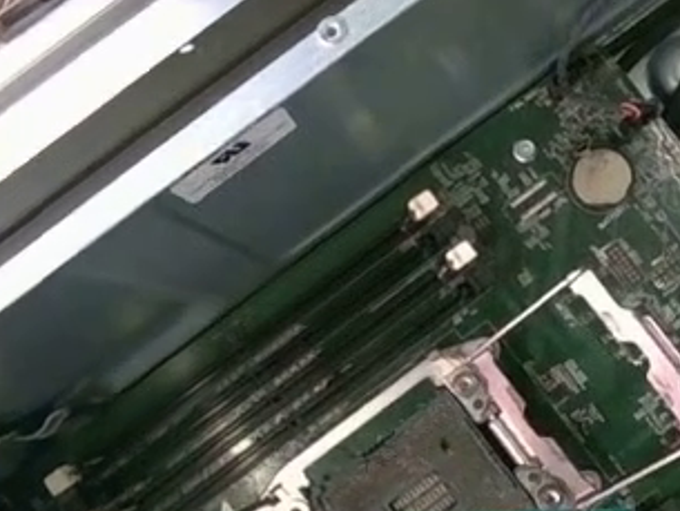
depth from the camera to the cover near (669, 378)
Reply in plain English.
The cover near (669, 378) has a depth from the camera of 281 millimetres.
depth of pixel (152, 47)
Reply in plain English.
Pixel (152, 47) has a depth from the camera of 351 millimetres.
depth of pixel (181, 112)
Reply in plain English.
Pixel (181, 112) has a depth from the camera of 162 millimetres.
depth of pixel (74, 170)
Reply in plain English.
Pixel (74, 170) has a depth from the camera of 162 millimetres.
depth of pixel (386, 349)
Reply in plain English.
Pixel (386, 349) has a depth from the camera of 298 millimetres.
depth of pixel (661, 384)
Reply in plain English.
Pixel (661, 384) has a depth from the camera of 277 millimetres.
